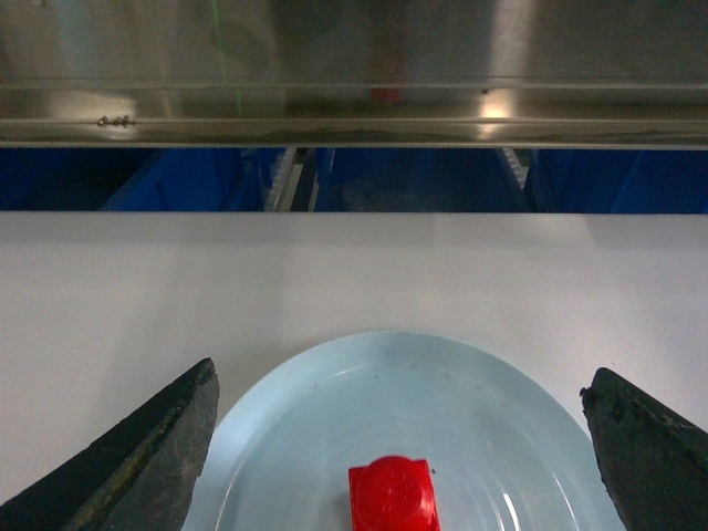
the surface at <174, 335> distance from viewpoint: 25.7 cm
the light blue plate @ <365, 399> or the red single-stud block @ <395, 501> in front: the red single-stud block
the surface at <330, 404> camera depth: 22.1 cm
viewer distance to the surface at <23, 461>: 21.4 cm
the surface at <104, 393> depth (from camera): 23.6 cm
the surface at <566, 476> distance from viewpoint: 19.6 cm
